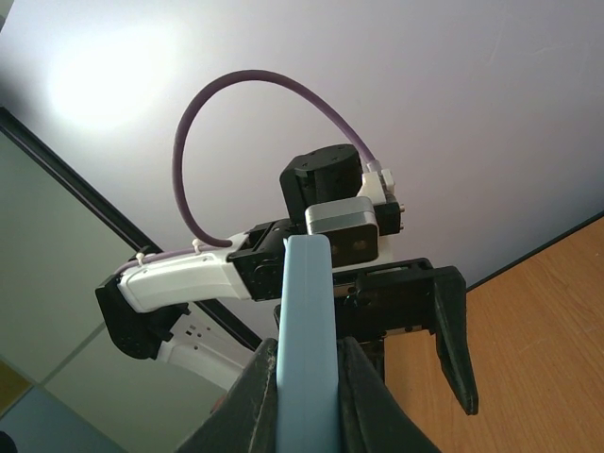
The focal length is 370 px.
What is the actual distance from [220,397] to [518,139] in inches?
42.56

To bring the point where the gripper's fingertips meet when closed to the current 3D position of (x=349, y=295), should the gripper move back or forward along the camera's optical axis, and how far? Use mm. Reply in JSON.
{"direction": "forward", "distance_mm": 168}

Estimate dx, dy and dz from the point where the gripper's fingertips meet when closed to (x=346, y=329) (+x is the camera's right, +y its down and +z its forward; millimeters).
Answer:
(32, 45, 178)

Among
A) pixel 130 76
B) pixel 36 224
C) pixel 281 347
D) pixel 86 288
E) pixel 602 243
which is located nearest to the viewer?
pixel 281 347

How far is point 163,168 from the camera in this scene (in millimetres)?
735

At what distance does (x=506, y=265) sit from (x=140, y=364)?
1089 millimetres

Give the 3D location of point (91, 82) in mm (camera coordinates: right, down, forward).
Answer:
(-392, -264, 680)

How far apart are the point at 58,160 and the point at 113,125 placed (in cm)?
16.8

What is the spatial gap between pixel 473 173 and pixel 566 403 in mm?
374

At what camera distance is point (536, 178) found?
62.5cm

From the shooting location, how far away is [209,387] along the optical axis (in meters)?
1.152

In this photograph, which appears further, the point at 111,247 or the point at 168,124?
the point at 111,247

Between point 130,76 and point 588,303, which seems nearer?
point 588,303

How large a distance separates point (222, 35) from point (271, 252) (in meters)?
0.443

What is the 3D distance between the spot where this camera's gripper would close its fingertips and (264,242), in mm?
271

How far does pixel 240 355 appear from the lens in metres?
0.503

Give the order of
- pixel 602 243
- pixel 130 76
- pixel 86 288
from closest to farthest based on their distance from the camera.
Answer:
pixel 602 243
pixel 130 76
pixel 86 288

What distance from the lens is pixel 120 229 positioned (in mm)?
785

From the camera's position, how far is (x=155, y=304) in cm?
44.4

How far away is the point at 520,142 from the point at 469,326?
0.313 metres

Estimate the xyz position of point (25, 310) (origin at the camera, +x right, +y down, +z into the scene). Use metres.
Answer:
(-0.851, 0.263, 1.123)

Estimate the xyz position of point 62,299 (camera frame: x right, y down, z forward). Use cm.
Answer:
(-70.6, 22.2, 108.0)

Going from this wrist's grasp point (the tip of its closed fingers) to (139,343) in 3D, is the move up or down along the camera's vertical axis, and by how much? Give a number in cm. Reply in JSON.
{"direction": "down", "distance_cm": 11.9}

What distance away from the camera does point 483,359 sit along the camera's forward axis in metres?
0.518

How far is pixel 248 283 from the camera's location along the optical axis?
1.219ft

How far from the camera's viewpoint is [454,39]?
1.827 feet

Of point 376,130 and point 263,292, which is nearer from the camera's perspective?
point 263,292
